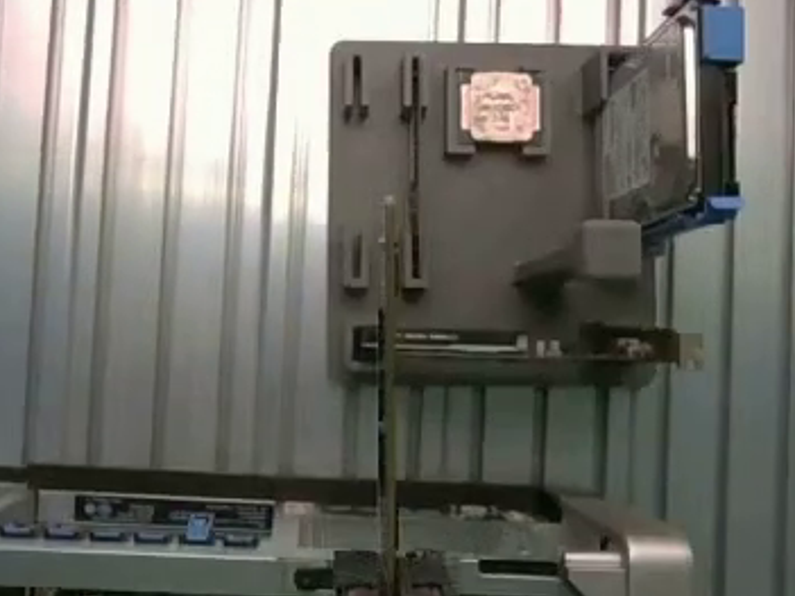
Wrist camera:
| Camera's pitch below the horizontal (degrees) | 83° |
